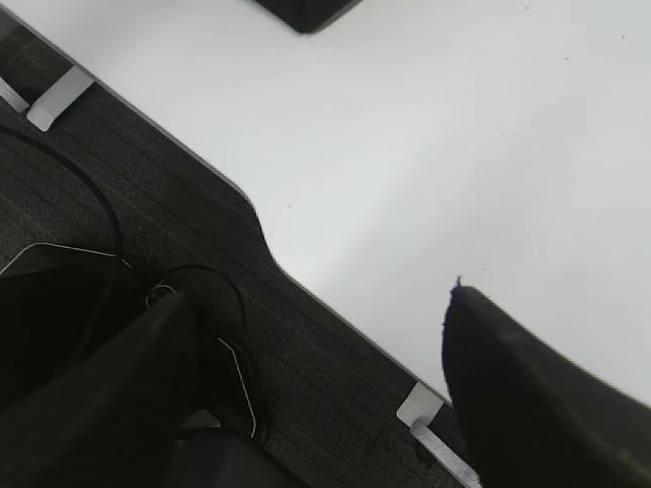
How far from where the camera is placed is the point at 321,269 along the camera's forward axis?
0.29 m

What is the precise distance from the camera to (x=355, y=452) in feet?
2.83

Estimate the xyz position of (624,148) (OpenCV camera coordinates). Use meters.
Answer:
(0.188, -0.049, 0.319)

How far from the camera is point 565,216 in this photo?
1.005 feet

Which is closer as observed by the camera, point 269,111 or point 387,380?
point 269,111

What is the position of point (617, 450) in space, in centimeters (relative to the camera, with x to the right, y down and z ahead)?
(3.5, 2.7, 6.0)

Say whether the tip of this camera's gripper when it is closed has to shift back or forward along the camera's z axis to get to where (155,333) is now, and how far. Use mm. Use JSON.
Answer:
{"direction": "back", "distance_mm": 27}

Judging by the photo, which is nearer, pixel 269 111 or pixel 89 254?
pixel 269 111

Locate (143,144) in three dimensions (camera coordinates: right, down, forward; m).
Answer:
(-0.365, -0.160, 0.995)

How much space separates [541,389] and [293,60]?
29.3cm

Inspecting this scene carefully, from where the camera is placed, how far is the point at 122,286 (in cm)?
82.5

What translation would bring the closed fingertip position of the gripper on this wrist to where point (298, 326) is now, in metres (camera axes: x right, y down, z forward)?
(-0.052, 0.159, 0.789)

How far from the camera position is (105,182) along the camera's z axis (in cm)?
97.3

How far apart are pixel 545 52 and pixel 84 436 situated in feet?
1.16

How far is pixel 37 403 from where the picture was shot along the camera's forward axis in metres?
0.07

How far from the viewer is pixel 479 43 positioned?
0.34 meters

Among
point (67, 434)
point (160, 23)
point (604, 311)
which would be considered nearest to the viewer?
point (67, 434)

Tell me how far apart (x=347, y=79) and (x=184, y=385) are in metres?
0.26

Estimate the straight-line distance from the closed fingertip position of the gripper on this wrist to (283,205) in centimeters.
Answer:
18.9

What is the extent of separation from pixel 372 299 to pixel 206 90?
170 mm

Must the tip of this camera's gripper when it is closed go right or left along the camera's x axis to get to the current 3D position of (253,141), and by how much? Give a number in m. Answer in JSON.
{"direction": "left", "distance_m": 0.046}

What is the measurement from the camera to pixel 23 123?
1001 millimetres

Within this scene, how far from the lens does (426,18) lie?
341 millimetres

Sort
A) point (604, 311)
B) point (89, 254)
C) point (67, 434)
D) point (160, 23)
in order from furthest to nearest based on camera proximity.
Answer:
point (89, 254) → point (160, 23) → point (604, 311) → point (67, 434)

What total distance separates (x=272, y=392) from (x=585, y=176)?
0.70 metres

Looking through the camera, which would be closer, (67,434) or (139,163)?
(67,434)

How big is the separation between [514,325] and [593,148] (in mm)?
266
